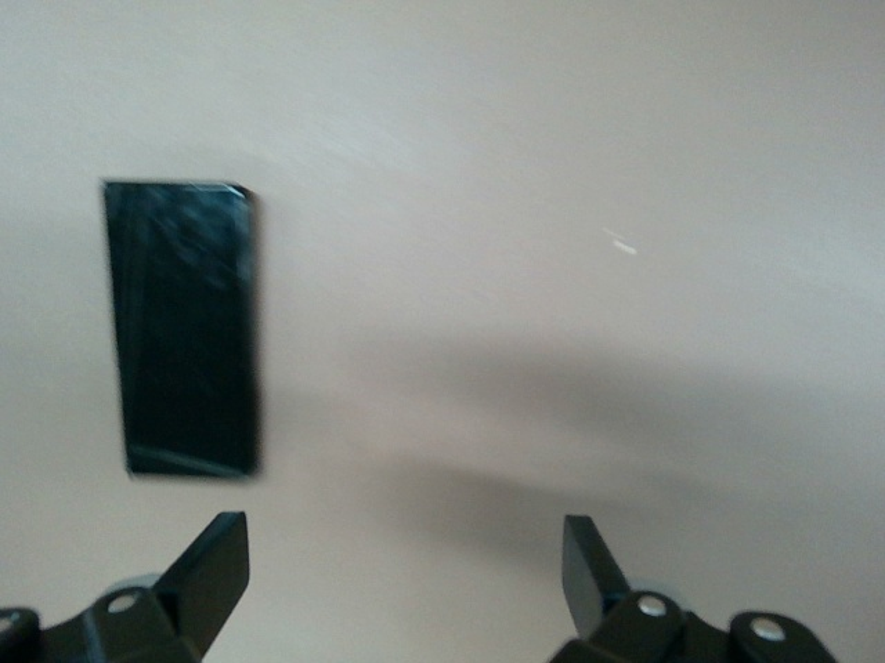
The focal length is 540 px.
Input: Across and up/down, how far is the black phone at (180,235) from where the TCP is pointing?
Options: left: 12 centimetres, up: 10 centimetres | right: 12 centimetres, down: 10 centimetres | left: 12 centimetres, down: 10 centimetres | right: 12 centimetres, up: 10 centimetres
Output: left: 12 centimetres, up: 10 centimetres
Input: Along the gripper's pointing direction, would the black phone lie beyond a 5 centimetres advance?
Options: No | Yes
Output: Yes
